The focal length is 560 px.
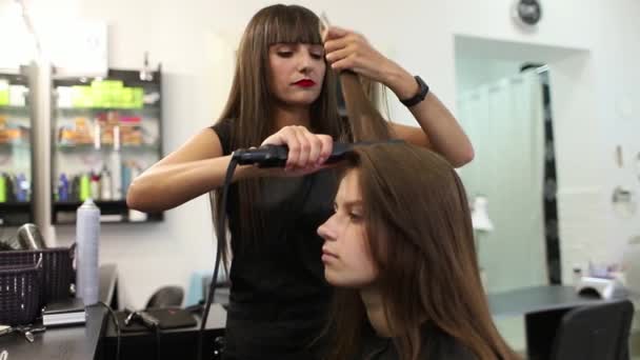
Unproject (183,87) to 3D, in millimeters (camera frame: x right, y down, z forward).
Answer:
(-665, -449, 2744)

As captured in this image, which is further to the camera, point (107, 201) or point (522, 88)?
point (522, 88)

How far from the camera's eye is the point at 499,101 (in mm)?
4125

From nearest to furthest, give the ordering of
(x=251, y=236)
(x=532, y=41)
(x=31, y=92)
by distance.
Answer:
(x=251, y=236)
(x=31, y=92)
(x=532, y=41)

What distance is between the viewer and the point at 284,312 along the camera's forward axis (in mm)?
994

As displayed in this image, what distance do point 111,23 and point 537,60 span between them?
2690 mm

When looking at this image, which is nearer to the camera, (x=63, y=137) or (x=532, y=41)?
(x=63, y=137)

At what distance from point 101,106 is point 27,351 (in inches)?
75.2

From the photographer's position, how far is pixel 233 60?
8.99ft

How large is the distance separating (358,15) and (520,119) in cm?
158

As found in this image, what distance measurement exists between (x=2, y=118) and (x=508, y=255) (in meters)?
3.27

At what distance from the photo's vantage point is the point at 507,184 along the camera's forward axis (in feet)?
13.1

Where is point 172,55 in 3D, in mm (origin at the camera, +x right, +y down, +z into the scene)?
(-715, -603, 2721)

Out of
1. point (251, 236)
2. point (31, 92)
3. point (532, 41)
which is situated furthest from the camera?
point (532, 41)

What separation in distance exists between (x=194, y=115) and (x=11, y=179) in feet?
2.77

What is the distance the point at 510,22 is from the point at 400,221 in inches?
117

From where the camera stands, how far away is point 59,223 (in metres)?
2.49

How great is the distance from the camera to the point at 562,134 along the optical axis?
3.75m

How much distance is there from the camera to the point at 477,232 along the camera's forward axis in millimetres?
3299

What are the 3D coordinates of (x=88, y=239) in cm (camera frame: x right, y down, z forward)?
(-55, 14, 133)

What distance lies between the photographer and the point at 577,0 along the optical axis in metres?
3.58

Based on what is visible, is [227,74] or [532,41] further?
[532,41]

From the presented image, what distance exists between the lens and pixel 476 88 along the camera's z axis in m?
4.61
